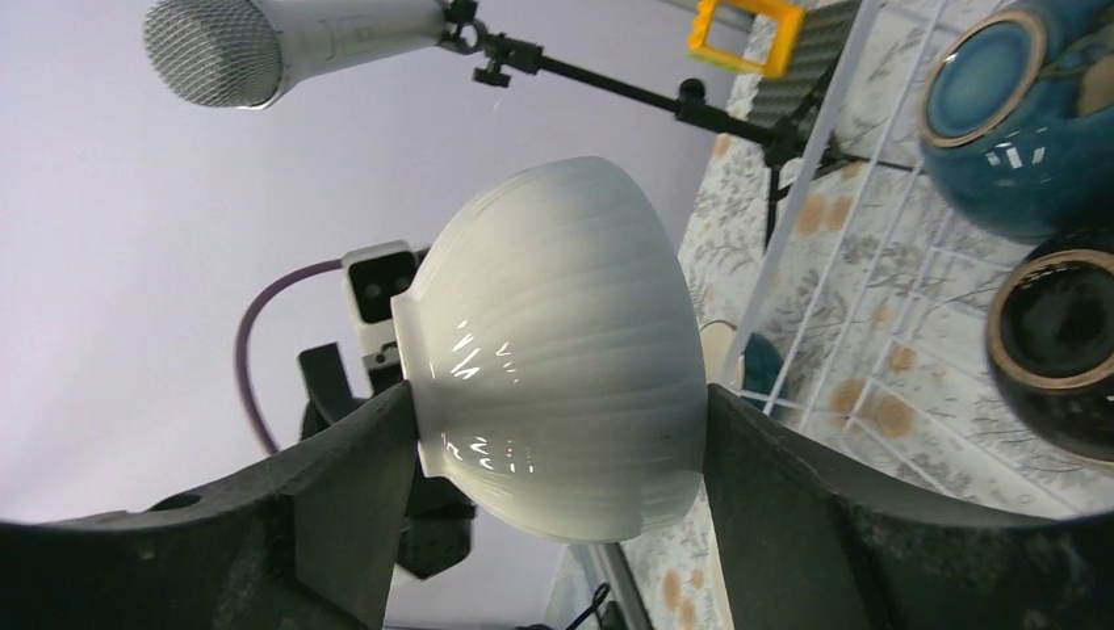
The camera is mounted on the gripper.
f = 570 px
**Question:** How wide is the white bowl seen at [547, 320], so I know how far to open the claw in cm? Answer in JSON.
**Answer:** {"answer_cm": 7.0}

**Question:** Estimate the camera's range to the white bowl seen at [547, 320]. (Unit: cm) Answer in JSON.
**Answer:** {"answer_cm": 12.7}

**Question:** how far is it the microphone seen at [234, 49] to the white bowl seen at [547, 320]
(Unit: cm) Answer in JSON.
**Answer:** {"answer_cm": 18.9}

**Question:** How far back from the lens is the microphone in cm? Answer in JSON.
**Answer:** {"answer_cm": 22.0}

